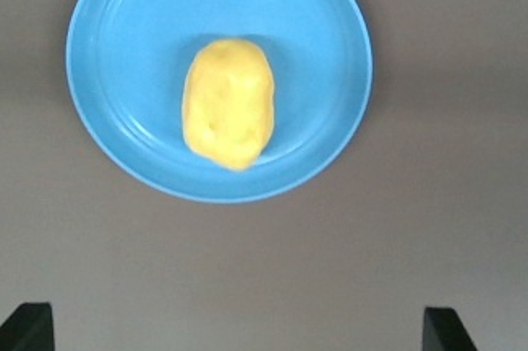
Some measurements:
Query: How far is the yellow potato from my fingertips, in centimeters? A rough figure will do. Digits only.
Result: 23
